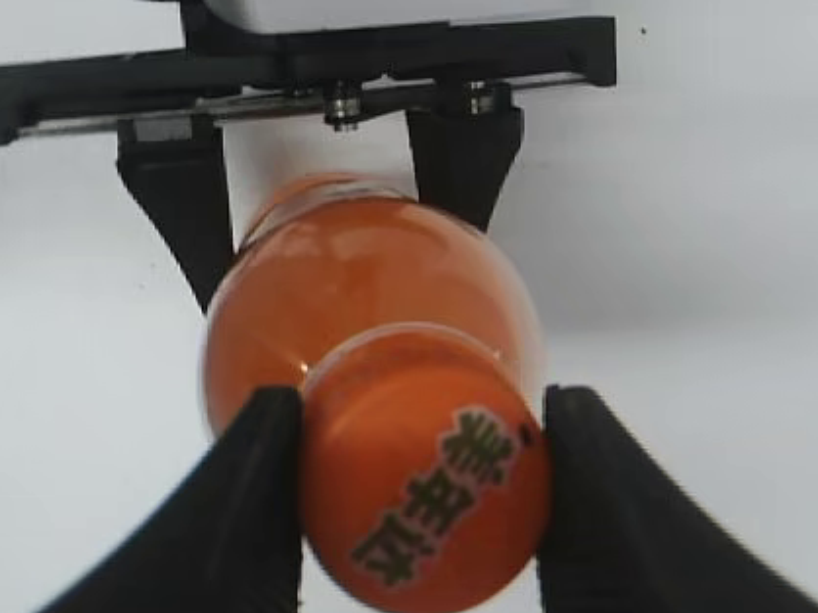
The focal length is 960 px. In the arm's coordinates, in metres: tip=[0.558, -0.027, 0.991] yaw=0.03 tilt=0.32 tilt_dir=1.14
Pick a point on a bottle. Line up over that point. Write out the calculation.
Bottle: pixel (363, 298)
Where the gripper would land: (425, 465)
Gap right in the picture: about -0.005 m
Gap up in the picture: about 0.018 m
Picture right, in the arm's axes = (cos(yaw), sin(yaw)) = (cos(0.03), sin(0.03)) = (1.000, 0.030)
Picture up, in the arm's axes = (-sin(yaw), cos(yaw)) = (-0.030, 1.000)
Move = gap right * picture right + gap up * picture up = -0.005 * (1.000, 0.030) + 0.018 * (-0.030, 1.000) = (-0.006, 0.018) m
Goal = tip + move = (0.558, -0.027) + (-0.006, 0.018) = (0.552, -0.009) m
Distance to move = sqrt((-0.006)^2 + 0.018^2) = 0.019 m
Already lined up (within 0.02 m)? 0.019 < 0.02, so yes
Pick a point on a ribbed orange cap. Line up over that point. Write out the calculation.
Ribbed orange cap: pixel (423, 459)
Where the gripper would land: (425, 465)
Gap right in the picture: about -0.003 m
Gap up in the picture: about 0.008 m
Picture right, in the arm's axes = (cos(yaw), sin(yaw)) = (cos(0.03), sin(0.03)) = (1.000, 0.030)
Picture up, in the arm's axes = (-sin(yaw), cos(yaw)) = (-0.030, 1.000)
Move = gap right * picture right + gap up * picture up = -0.003 * (1.000, 0.030) + 0.008 * (-0.030, 1.000) = (-0.003, 0.008) m
Goal = tip + move = (0.558, -0.027) + (-0.003, 0.008) = (0.555, -0.019) m
Distance to move = sqrt((-0.003)^2 + 0.008^2) = 0.009 m
Already lined up (within 0.02 m)? 0.009 < 0.02, so yes
